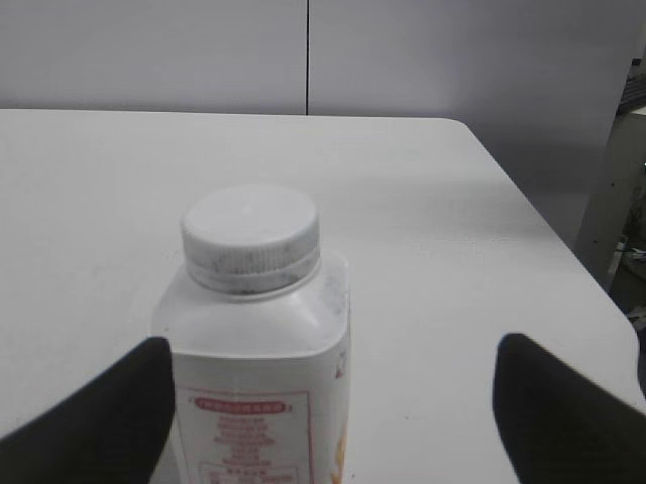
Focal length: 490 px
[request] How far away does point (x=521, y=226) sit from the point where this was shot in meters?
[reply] 0.461
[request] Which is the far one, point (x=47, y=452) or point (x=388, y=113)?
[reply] point (x=388, y=113)
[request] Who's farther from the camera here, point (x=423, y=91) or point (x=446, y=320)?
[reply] point (x=423, y=91)
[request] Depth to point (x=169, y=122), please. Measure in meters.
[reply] 0.647
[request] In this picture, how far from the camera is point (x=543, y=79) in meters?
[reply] 0.692
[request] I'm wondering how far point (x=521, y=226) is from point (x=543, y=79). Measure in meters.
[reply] 0.331
